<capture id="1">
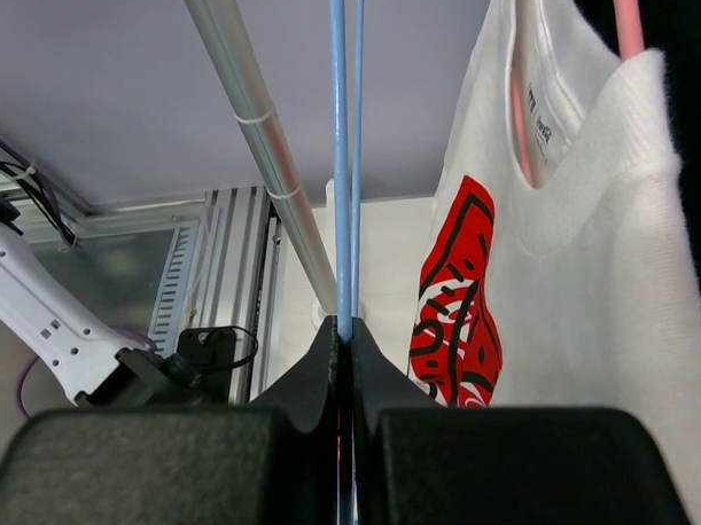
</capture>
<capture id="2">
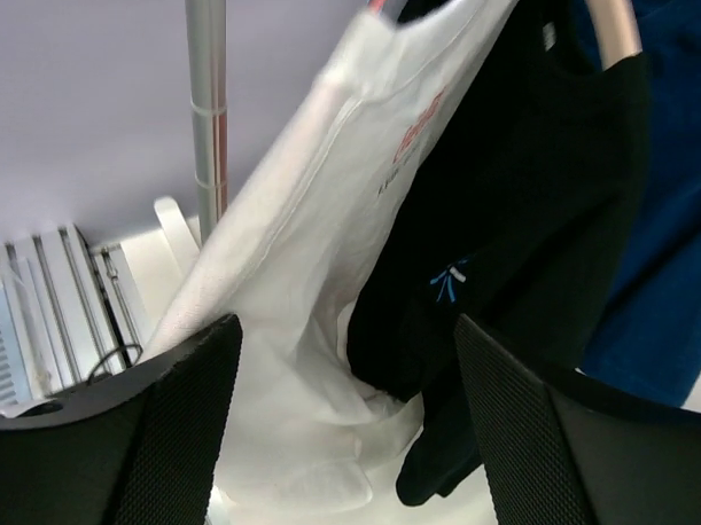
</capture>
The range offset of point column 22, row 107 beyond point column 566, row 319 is 17 centimeters.
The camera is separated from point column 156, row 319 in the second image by 53 centimeters.
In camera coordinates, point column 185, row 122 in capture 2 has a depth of 53 centimeters.
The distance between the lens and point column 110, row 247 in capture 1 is 64 centimeters.
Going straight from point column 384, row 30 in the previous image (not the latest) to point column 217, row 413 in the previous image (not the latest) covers 46 centimeters.
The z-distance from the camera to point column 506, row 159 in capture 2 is 32 centimeters.
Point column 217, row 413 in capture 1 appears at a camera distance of 3 centimeters.
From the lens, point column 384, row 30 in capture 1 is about 42 centimeters away.
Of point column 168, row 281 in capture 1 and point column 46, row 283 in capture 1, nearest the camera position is point column 46, row 283 in capture 1.
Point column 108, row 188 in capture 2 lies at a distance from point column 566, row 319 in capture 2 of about 53 centimeters.
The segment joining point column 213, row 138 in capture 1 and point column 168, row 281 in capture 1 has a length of 20 centimeters.
